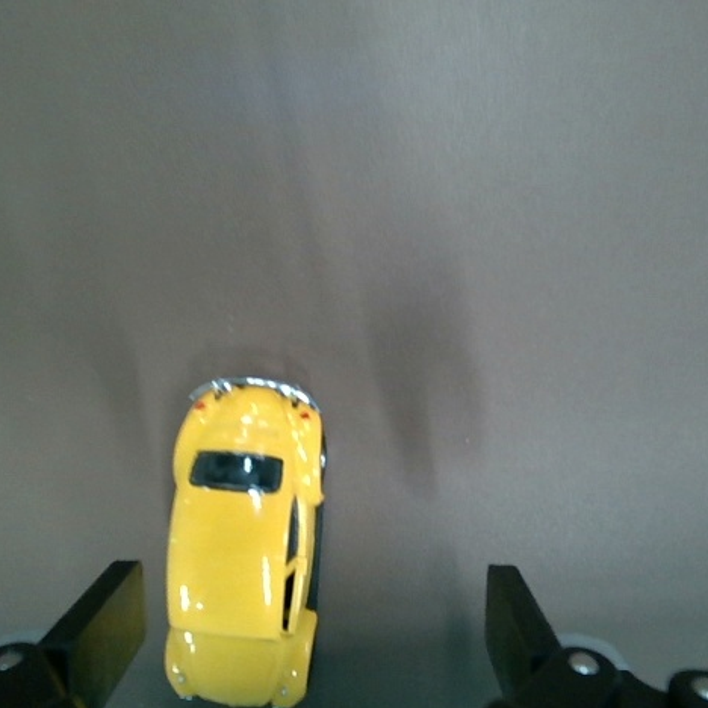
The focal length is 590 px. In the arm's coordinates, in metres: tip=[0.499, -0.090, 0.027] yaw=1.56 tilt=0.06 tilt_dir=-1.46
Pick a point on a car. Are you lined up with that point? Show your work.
Car: at (244, 552)
Where the gripper would land: (332, 531)
Offset right in the picture ≈ -0.022 m
Offset up in the picture ≈ 0.008 m, ignoring height (the point only appears below the landing spot because of the viewpoint)
Picture right, in the arm's axes = (cos(yaw), sin(yaw)) = (cos(1.56), sin(1.56)) = (0.011, 1.000)
Picture up, in the arm's axes = (-sin(yaw), cos(yaw)) = (-1.000, 0.011)
Move = offset right × picture right + offset up × picture up = -0.022 × (0.011, 1.000) + 0.008 × (-1.000, 0.011) = (-0.008, -0.022) m
Target = tip + move = (0.499, -0.090) + (-0.008, -0.022) = (0.491, -0.112) m
Distance to move = √((-0.008)² + (-0.022)²) = 0.023 m
Lined up (within 0.02 m)? 0.023 ≥ 0.02, so no
